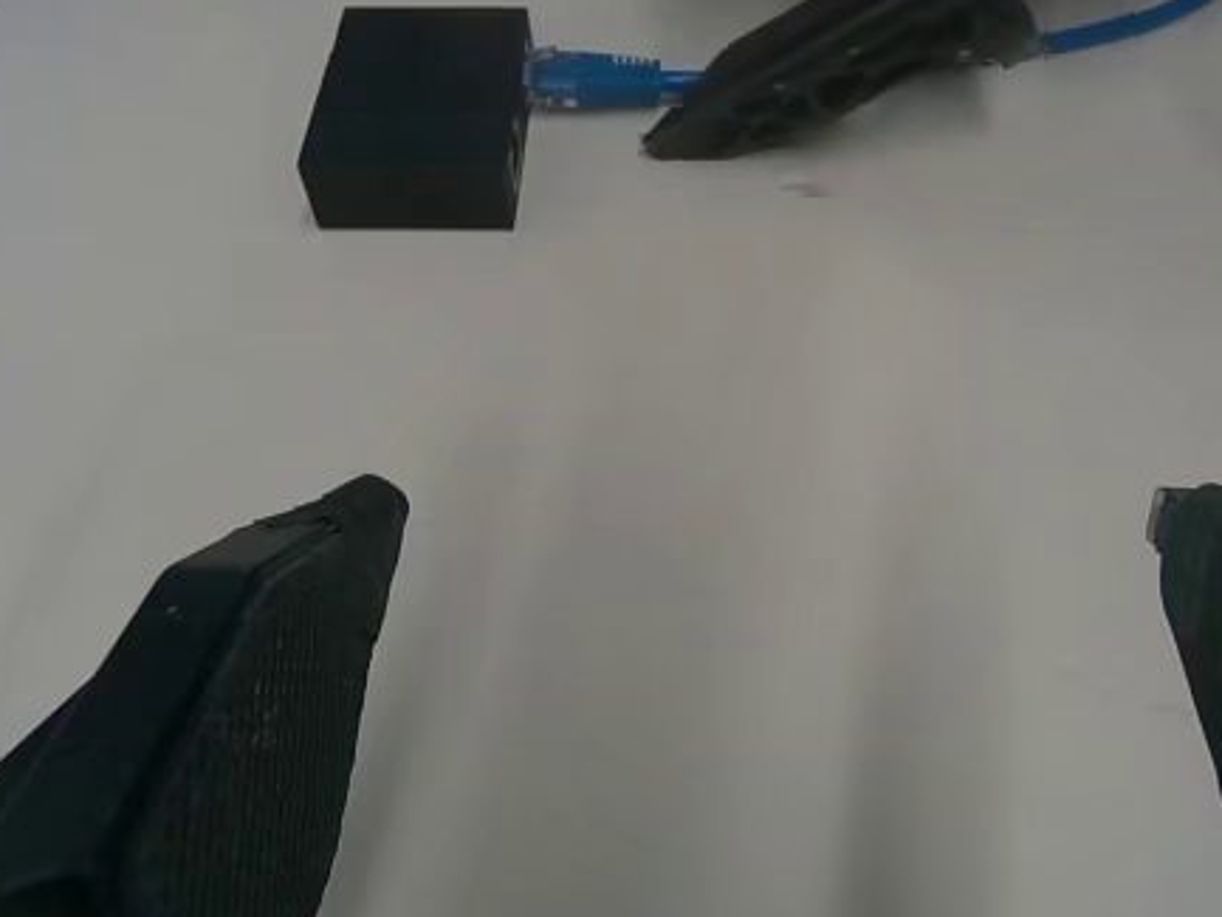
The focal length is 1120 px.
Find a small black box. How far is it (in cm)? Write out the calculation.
Location: (416, 134)
Endpoints: (311, 118), (526, 118)
Size in the image = 526 - 311 = 215 px
Actual size: about 4.6 cm
Depth = focal length * actual size / size in the image = 1120 * 4.6 / 215 = 24.0 cm
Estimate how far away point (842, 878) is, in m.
0.168
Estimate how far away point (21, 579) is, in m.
0.195
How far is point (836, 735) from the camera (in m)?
0.181
